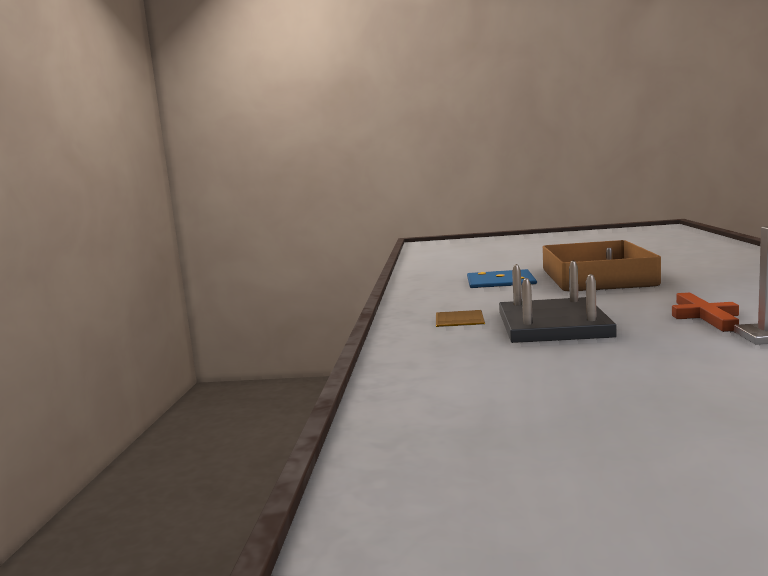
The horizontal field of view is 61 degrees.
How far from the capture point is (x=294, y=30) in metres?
2.919

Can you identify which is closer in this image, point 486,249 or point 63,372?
point 486,249

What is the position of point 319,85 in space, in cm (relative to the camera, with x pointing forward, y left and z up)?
(295.6, 29.1, 91.5)

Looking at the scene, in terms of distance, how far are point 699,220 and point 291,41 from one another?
6.550ft

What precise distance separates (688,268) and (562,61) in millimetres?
1917

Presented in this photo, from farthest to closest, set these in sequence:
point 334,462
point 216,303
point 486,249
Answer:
point 216,303
point 486,249
point 334,462

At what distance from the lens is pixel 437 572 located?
0.382 meters

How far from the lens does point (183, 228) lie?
3.139m

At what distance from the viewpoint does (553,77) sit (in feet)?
9.409

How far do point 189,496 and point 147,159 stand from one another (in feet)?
4.977

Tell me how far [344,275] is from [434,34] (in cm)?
115.7

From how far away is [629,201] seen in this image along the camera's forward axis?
2.945m

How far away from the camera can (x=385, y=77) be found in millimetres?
2926

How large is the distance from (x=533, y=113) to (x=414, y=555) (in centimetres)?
275.1

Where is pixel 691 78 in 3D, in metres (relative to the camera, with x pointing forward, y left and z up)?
(2.823, -1.326, 0.903)

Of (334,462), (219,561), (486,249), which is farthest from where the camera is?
(219,561)

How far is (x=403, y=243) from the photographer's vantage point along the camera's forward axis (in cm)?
184.4

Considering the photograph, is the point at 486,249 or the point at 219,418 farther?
the point at 219,418

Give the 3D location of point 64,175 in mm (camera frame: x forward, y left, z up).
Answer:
(2244, 1095, 386)

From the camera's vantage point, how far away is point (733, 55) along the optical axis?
2.791 m

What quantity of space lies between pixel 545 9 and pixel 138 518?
99.48 inches

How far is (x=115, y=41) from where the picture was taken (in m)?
2.663

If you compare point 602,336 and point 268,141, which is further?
point 268,141
